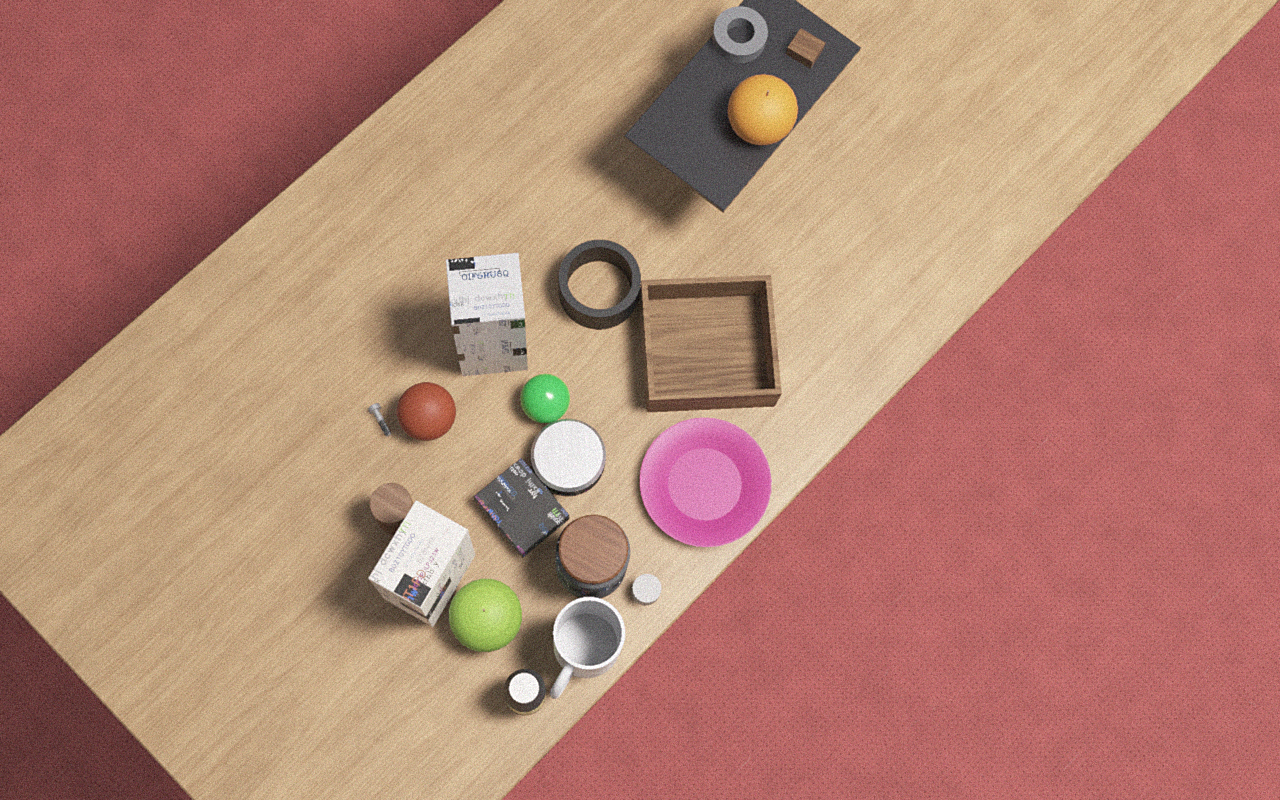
Give me the depth of the ball near (545,398). Answer in m.
Depth: 1.71 metres.
Depth of the bottle near (524,692) from the viewer, in m?
Close to 1.58 metres.
For this image, determine the depth of point (468,171). Answer in m.
It's 1.83 metres away.
How far would I have to move to get from the mug near (586,640) to point (565,433) in a straight line, in m?
About 0.23 metres, straight-line.
Tell me the distance from the viewpoint to the mug near (586,640). Answer in m.
Roughly 1.69 metres from the viewpoint.
What's the 3D distance the bottle near (524,692) to the ball near (545,398), in m?
Approximately 0.33 metres.
What distance is there between point (454,538) and point (468,171), in m?
My estimate is 0.50 metres.
Please report the distance between the lens and point (454,538). Answer in m.
Approximately 1.55 metres.
